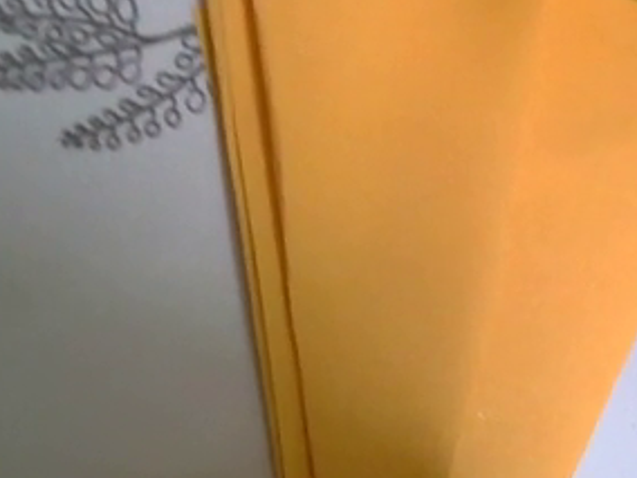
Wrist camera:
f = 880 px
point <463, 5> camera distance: 8.4 cm
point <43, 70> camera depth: 6.7 cm
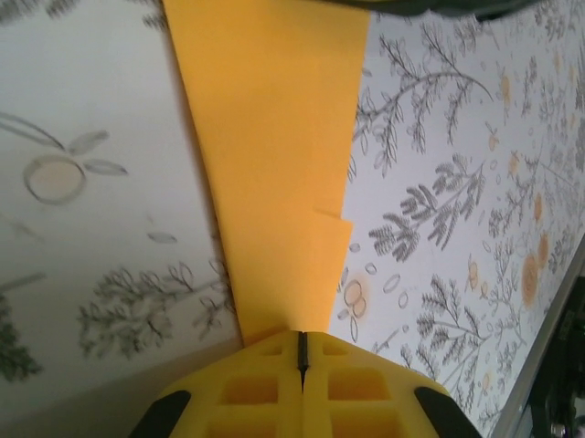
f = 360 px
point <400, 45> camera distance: 13.3 cm
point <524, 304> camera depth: 24.9 cm
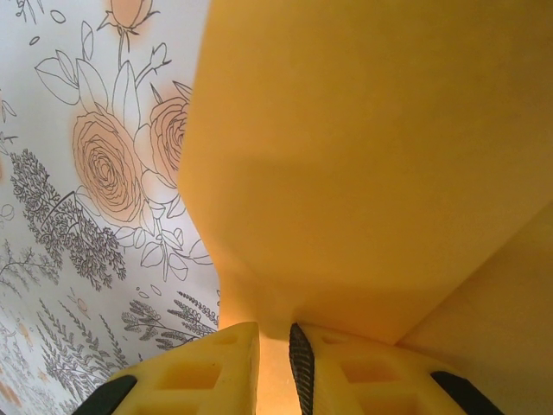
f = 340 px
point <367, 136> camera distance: 6.2 cm
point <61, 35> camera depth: 10.4 cm
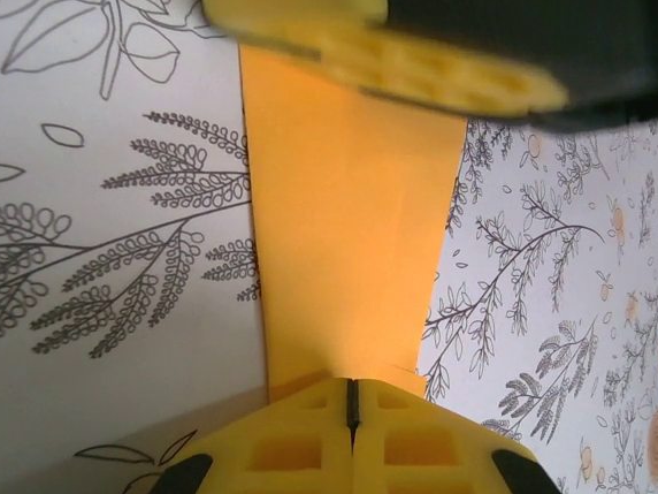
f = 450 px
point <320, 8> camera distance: 6.0 cm
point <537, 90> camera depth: 6.8 cm
